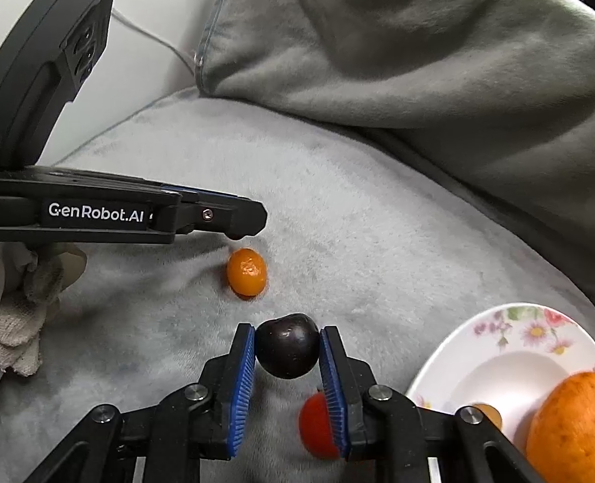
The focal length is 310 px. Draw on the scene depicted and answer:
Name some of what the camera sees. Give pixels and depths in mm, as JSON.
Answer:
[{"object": "red fruit", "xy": [316, 426], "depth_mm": 113}, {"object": "big grey cushion", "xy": [430, 66], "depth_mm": 196}]

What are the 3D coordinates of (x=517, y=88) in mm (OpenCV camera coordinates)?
(146, -103, 145)

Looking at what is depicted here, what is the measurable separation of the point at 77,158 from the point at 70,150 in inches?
1.69

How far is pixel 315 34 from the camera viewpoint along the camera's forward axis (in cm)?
25.3

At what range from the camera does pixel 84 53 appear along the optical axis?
94 millimetres

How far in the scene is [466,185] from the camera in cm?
23.6

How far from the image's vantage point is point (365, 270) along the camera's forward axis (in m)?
0.189

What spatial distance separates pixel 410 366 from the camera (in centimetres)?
14.9

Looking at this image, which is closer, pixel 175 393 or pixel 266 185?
pixel 175 393

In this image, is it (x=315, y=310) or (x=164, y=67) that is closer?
(x=315, y=310)

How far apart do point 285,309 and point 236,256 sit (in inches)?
1.61

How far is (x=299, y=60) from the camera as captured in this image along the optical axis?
0.274m

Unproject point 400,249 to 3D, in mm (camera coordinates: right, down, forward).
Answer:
(69, 5, 199)

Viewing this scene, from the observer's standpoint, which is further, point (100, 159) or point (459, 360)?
point (100, 159)

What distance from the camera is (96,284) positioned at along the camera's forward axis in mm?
177

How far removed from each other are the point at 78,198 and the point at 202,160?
19.6 centimetres

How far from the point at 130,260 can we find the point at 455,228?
0.238 m

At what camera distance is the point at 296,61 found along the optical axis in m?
0.276
